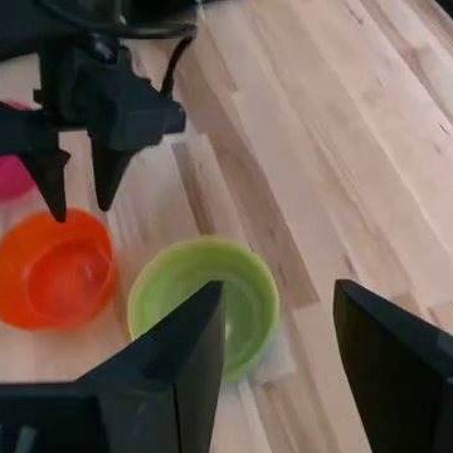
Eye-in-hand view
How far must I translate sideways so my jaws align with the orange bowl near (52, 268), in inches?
left: 8.2 in
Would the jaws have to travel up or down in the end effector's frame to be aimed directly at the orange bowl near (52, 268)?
down
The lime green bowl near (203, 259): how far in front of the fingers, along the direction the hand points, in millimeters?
236 mm
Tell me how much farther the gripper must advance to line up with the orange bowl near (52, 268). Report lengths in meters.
0.278 m
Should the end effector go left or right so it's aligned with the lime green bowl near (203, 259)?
left
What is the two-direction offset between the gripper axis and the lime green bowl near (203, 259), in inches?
left: 1.9 in / down: 3.9 in
